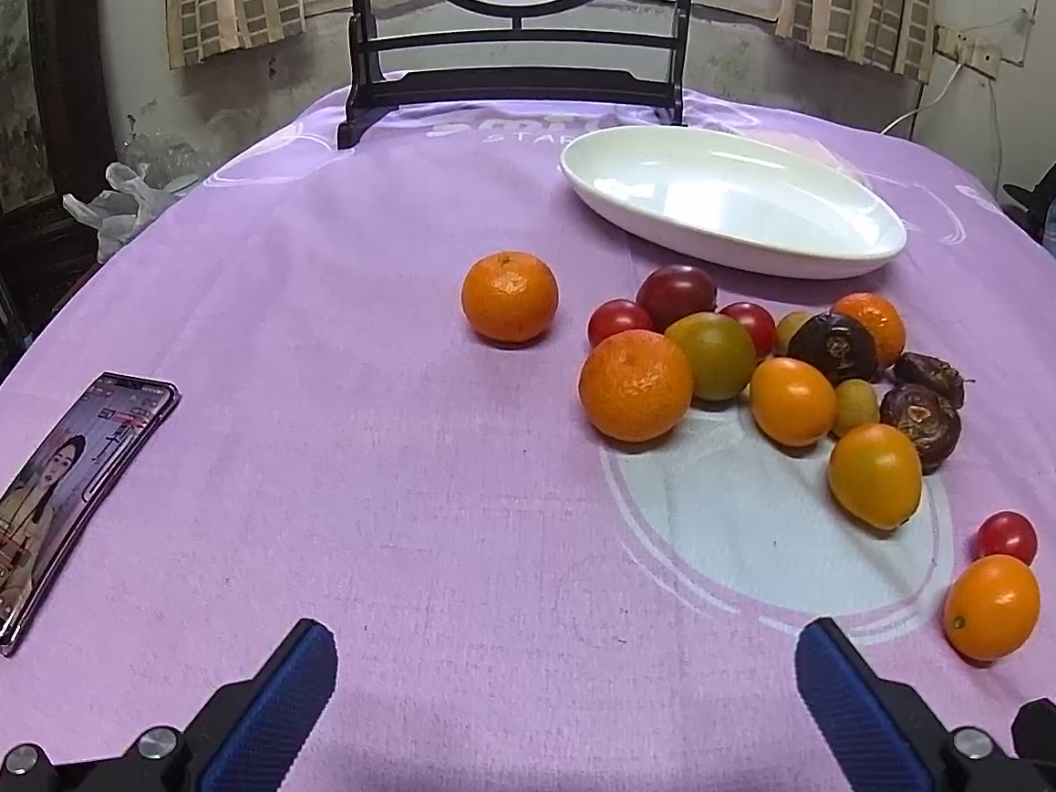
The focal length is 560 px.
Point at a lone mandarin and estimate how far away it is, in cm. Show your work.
Position in the image: (510, 296)
Edge pixels: (460, 298), (558, 298)
Apparent size = 558 - 460 = 98 px
Actual size ≈ 4.5 cm
Distance = focal length · actual size / apparent size = 560 · 4.5 / 98 = 25.7 cm
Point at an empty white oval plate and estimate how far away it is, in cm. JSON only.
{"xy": [733, 244], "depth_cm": 27.6}
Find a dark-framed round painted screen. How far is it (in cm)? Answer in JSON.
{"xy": [519, 6], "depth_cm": 43.2}
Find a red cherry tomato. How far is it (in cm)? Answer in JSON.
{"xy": [1007, 537], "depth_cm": 17.1}
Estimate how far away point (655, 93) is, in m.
0.50
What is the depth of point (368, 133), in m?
0.51
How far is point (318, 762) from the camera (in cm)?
13.9
